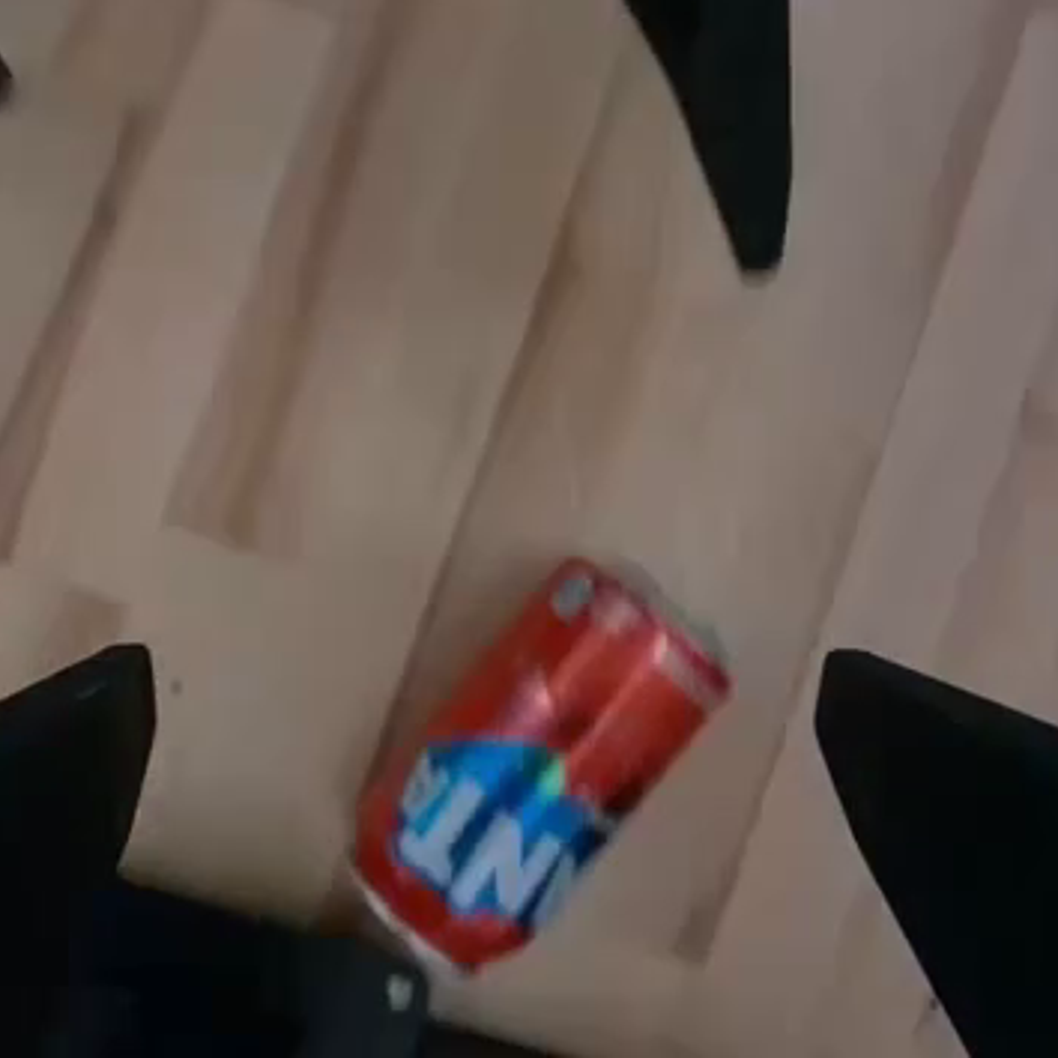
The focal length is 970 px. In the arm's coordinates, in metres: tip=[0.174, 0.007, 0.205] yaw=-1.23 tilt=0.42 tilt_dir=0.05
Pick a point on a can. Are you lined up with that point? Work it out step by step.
Can: at (587, 697)
Going straight down, the gripper lands at: (360, 621)
Gap right in the picture ≈ 0.058 m
Gap up in the picture ≈ -0.019 m
Picture right, in the arm's axes = (cos(yaw), sin(yaw)) = (cos(-1.23), sin(-1.23)) = (0.334, -0.942)
Picture up, in the arm's axes = (-sin(yaw), cos(yaw)) = (0.942, 0.334)
Move = gap right × picture right + gap up × picture up = 0.058 × (0.334, -0.942) + (-0.019) × (0.942, 0.334) = (0.001, -0.061) m
Target = tip + move = (0.174, 0.007) + (0.001, -0.061) = (0.175, -0.054) m
Length of the move = √(0.001² + (-0.061)²) = 0.061 m
Lined up (within 0.02 m)? 0.061 ≥ 0.02, so no
